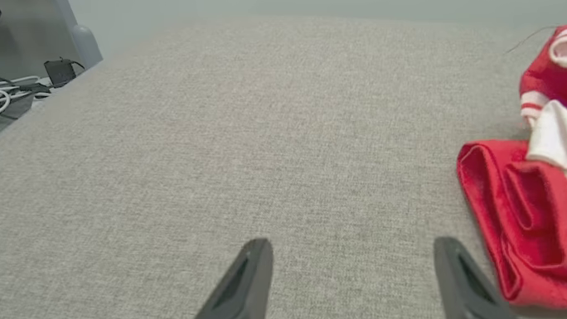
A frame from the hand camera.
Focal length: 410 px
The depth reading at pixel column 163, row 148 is 10.2 inches.
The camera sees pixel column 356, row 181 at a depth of 8.2 inches.
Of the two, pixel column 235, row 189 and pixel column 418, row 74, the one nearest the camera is pixel column 235, row 189.
